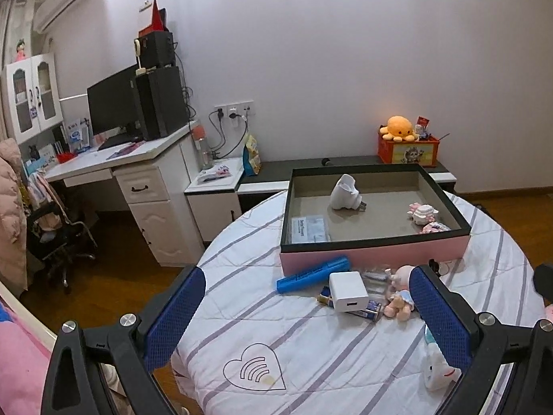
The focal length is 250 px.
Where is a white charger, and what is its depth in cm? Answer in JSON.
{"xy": [348, 292], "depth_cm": 26.7}
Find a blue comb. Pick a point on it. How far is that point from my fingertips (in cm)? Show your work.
Where the fingertips would meet: pixel (304, 259), depth ≈ 13.1 cm
Blue comb: pixel (311, 279), depth ≈ 30.9 cm
Ahead = object depth - fingertip depth = 30.9 - 13.1 = 17.8 cm
Right of the fingertips ≈ 0.9 cm
Down from the fingertips ≈ 7.5 cm
Total distance = sqrt(ahead^2 + right^2 + down^2) = sqrt(17.8^2 + 0.9^2 + 7.5^2) = 19.3 cm
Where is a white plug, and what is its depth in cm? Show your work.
Pixel: (345, 194)
Opposite edges: (347, 209), (349, 174)
Span in pixels = sqrt((349 - 347)^2 + (209 - 174)^2) = 35 px
Physical span ≈ 6.7 cm
Distance from the camera = focal length * physical span / span in pixels = 250 * 6.7 / 35 = 47.9 cm
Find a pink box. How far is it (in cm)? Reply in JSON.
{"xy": [374, 252], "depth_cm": 31.8}
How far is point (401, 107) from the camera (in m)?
1.354
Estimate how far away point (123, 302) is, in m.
1.051
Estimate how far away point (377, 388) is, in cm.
18.6
